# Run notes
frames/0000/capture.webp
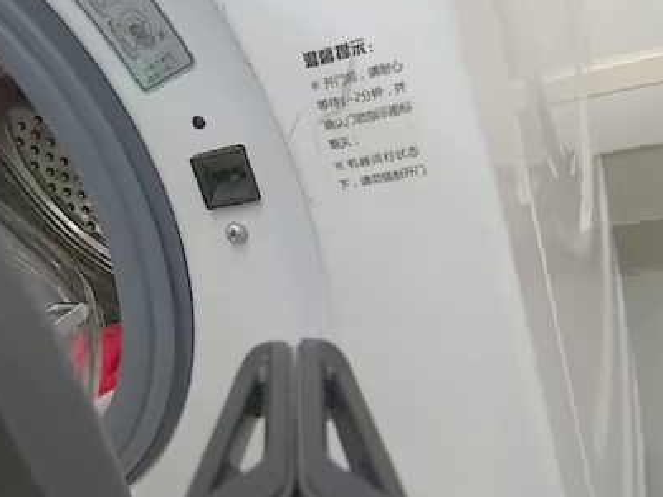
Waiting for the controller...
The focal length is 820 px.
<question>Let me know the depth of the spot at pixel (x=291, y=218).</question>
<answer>11.8 inches</answer>
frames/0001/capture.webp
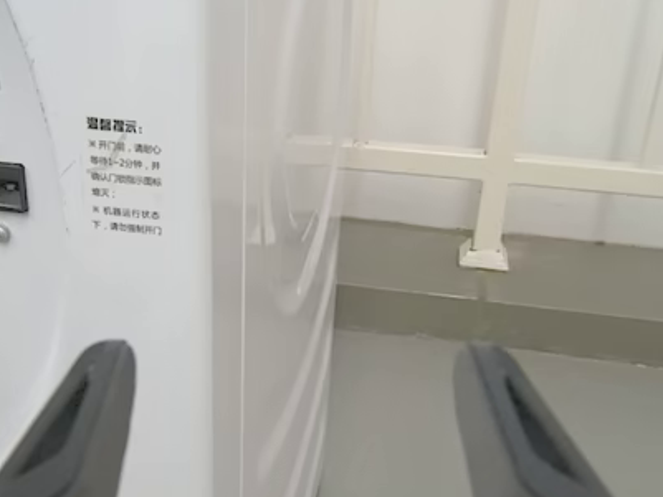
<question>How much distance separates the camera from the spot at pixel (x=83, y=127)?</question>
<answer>11.9 inches</answer>
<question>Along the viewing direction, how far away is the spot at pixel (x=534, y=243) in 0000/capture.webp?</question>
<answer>11.6 inches</answer>
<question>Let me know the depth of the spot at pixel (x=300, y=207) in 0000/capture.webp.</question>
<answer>11.7 inches</answer>
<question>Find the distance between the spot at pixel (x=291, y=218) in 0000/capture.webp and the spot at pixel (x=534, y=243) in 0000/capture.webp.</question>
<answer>3.5 inches</answer>
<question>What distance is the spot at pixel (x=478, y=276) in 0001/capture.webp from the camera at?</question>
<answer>47.3 inches</answer>
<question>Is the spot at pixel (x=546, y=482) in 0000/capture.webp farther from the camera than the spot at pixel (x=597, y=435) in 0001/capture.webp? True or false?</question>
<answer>false</answer>
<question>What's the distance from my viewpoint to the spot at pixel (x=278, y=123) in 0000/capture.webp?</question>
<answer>10.5 inches</answer>
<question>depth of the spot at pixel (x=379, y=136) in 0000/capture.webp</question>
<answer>10.1 inches</answer>
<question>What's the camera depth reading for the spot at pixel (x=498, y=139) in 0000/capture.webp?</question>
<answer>10.2 inches</answer>
